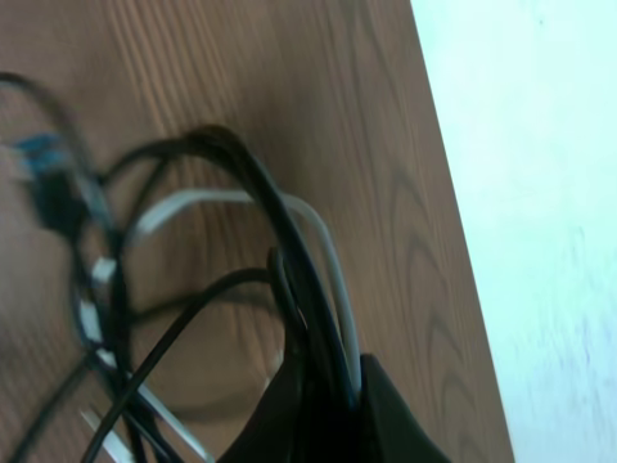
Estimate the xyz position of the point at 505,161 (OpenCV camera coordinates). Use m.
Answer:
(0.235, -0.083, 0.483)

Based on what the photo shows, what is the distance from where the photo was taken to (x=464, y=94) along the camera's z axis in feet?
1.611

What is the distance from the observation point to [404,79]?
492 millimetres

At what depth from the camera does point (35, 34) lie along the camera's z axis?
0.288 meters

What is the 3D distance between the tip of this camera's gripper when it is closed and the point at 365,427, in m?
0.026

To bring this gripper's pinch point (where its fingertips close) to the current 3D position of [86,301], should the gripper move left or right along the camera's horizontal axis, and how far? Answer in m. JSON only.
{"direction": "left", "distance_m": 0.164}

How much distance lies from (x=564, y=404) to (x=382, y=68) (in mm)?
512

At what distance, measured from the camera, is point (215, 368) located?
36.8 centimetres

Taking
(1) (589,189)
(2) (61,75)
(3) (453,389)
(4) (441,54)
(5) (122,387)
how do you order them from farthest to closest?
1. (3) (453,389)
2. (4) (441,54)
3. (1) (589,189)
4. (5) (122,387)
5. (2) (61,75)

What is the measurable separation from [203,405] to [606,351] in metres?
0.464

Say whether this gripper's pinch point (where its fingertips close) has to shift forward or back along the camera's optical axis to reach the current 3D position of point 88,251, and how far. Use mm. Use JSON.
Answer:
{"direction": "forward", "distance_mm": 214}

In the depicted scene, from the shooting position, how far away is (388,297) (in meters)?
0.487

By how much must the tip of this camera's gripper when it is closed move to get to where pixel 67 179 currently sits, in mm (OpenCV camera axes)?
(-173, -70, 205)

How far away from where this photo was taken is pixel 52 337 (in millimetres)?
298

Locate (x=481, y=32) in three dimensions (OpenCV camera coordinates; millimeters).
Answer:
(190, -219, 447)

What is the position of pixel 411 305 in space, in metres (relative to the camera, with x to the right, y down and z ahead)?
(0.129, 0.092, 0.512)

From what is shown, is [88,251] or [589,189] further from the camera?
[589,189]

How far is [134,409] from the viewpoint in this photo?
33.0cm

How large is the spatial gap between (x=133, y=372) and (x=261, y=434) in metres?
0.307

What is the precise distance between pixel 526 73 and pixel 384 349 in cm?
34.1

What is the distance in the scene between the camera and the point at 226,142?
0.366 metres

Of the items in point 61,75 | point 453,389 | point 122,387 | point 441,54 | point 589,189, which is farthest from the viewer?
point 453,389

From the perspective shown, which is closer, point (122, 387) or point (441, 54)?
point (122, 387)

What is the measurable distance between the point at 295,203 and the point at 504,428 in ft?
1.751

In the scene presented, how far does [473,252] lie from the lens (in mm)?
574

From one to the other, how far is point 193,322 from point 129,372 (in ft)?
0.196

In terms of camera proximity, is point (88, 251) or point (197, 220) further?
point (197, 220)
